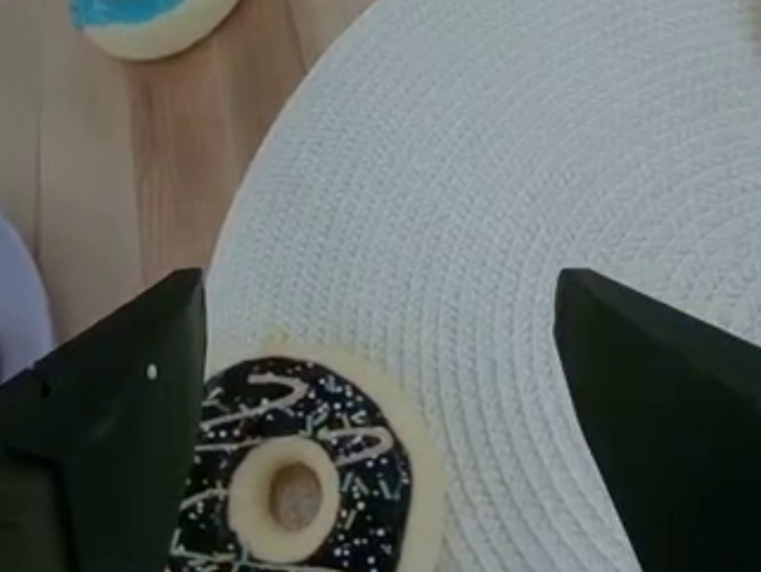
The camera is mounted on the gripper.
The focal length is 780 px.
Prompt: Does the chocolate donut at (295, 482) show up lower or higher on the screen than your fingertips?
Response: lower

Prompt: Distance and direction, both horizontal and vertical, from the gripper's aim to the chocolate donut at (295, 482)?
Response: left by 15mm / down by 97mm

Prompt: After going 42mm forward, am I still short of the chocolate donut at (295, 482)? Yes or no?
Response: yes

